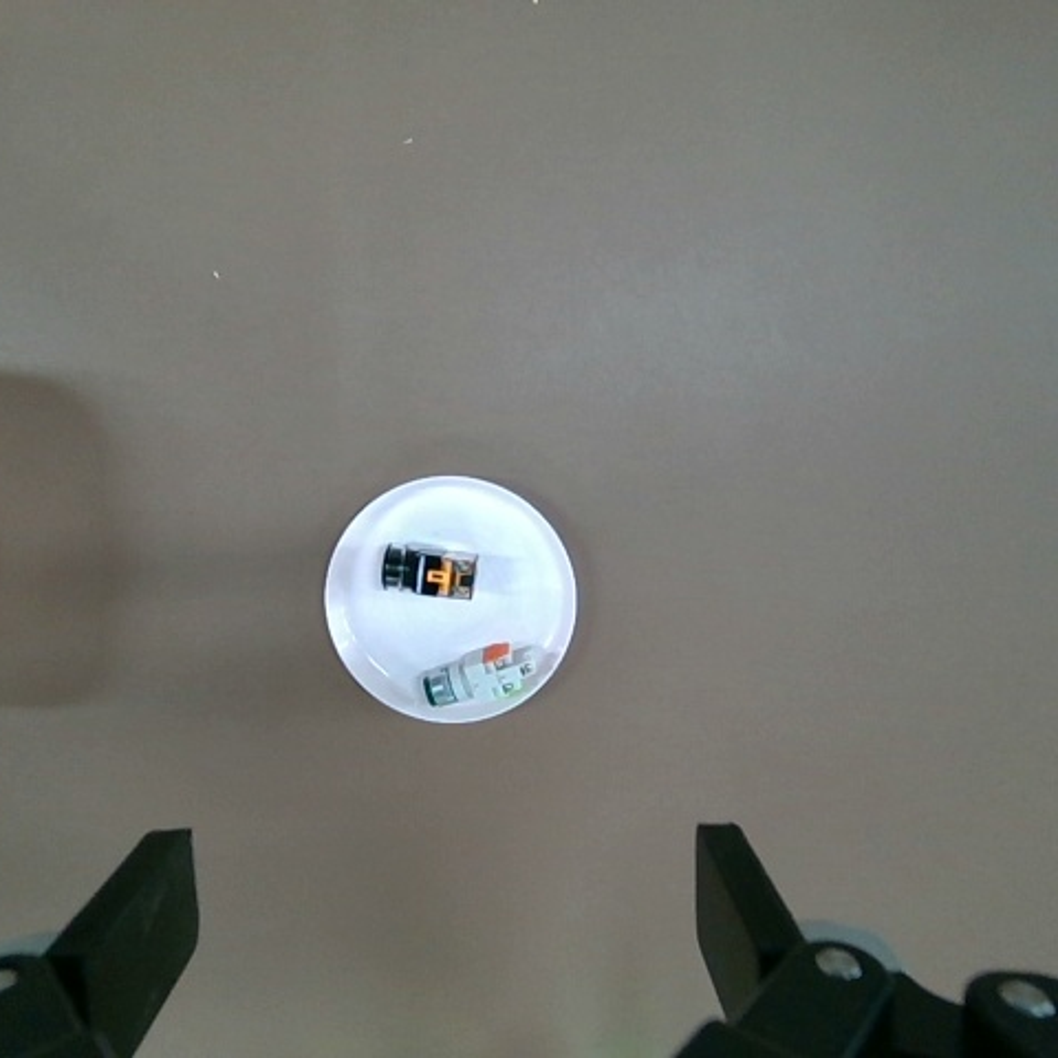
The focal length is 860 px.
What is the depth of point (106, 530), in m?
0.65
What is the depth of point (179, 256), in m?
0.62
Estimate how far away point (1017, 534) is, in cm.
62.4
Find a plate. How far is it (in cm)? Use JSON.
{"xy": [369, 629], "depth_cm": 64.4}
